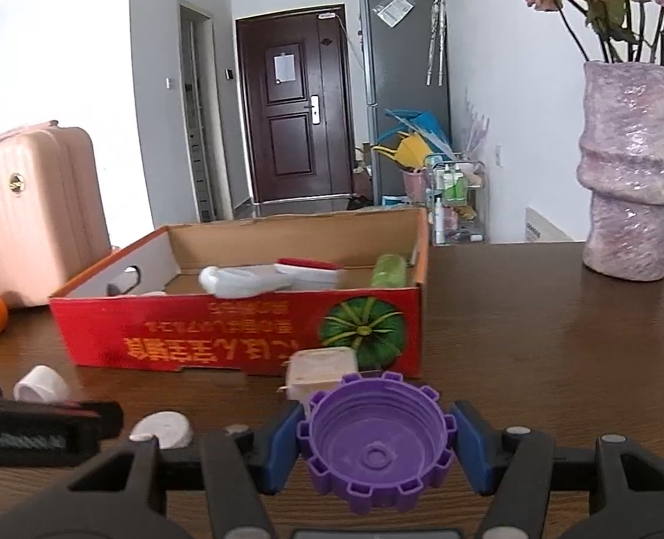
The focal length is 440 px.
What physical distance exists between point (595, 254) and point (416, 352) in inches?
11.78

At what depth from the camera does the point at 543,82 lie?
1149 mm

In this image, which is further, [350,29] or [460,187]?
[350,29]

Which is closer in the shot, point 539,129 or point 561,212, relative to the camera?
point 561,212

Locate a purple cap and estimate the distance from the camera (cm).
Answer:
(377, 449), 12.9 cm

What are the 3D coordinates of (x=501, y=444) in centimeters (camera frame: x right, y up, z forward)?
(4.0, -4.2, 9.4)

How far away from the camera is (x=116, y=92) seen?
246.8 centimetres

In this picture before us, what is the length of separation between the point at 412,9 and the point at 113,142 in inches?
85.12

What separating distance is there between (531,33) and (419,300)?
1315 millimetres

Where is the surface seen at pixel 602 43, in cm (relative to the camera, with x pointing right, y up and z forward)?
(27.1, 24.6, 35.1)

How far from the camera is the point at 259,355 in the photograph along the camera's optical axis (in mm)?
317

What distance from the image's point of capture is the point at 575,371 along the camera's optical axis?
0.926 feet

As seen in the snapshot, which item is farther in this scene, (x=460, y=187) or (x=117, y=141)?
(x=117, y=141)

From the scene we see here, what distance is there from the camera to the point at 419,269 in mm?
305

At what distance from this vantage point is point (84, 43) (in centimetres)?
234.7

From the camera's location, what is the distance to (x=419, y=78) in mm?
2775

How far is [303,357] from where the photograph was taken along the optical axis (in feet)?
0.938

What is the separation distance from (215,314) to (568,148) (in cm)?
107.7
